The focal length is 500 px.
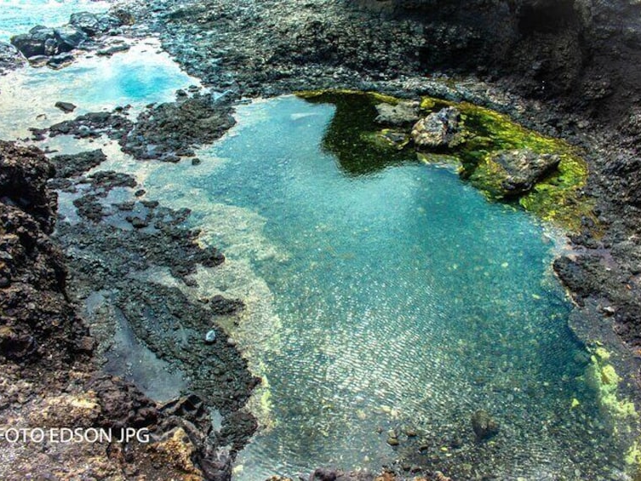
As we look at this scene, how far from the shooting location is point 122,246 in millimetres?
20948

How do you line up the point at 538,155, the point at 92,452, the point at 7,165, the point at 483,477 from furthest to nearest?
the point at 538,155
the point at 7,165
the point at 483,477
the point at 92,452

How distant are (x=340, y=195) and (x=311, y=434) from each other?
12437 mm

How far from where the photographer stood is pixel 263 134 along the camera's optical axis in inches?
1119

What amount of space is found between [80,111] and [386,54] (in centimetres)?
1978

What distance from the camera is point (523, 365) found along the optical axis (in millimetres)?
16541

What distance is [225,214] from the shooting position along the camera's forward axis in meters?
22.9

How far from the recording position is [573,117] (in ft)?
91.9

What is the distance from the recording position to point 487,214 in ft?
75.5

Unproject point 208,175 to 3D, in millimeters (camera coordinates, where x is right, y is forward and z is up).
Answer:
(-5652, 25257, 3258)

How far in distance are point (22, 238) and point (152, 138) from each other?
11844 mm

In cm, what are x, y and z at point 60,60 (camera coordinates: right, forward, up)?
(-1826, 3540, 1266)

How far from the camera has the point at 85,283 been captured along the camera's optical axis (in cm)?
1910

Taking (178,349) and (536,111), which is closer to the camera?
(178,349)

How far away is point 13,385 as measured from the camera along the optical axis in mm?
12006

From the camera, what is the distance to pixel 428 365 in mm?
16464

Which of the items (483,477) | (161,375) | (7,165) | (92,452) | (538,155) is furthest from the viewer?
(538,155)

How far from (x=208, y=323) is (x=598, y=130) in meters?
22.9

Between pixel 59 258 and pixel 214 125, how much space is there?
12623 millimetres

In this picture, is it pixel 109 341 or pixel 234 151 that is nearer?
pixel 109 341

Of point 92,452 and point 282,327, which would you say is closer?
point 92,452

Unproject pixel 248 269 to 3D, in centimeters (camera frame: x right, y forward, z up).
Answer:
(-285, 2000, -116)

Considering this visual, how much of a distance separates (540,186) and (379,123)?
9.79m
